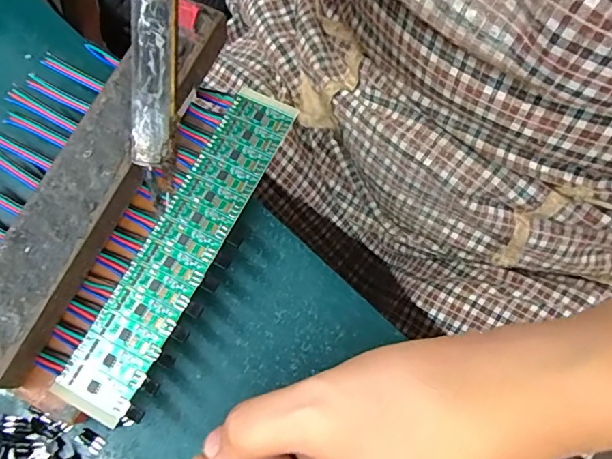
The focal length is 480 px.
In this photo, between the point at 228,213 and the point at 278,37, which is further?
the point at 278,37

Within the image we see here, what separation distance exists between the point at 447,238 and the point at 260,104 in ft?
0.511

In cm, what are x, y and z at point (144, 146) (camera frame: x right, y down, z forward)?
(-5.8, -3.0, 17.3)

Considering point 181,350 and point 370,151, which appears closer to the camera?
point 181,350

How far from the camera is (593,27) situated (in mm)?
156

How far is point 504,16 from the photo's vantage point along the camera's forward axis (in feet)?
0.596

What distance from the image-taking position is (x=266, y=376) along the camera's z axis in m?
0.220

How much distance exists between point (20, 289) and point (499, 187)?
0.237 metres

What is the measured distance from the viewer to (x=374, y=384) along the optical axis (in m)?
0.153

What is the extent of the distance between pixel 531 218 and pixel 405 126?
0.090 metres

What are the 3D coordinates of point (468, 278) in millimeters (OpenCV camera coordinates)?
(113, 35, 340)

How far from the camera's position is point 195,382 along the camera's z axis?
0.218 meters

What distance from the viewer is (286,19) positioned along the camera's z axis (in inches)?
14.32

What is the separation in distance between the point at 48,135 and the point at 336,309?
174mm

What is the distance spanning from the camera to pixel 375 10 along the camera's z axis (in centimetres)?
24.9

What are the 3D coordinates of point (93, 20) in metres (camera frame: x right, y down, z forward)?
(-0.309, -0.303, 0.703)

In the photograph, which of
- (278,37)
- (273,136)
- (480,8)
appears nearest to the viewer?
(480,8)

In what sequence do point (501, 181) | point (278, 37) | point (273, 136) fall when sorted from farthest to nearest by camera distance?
point (278, 37), point (501, 181), point (273, 136)

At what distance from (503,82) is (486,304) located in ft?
0.534

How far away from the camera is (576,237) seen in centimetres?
27.9

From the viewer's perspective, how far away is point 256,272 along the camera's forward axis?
235 mm

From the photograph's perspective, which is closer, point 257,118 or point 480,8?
point 480,8

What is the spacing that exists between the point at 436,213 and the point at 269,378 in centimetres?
15.9
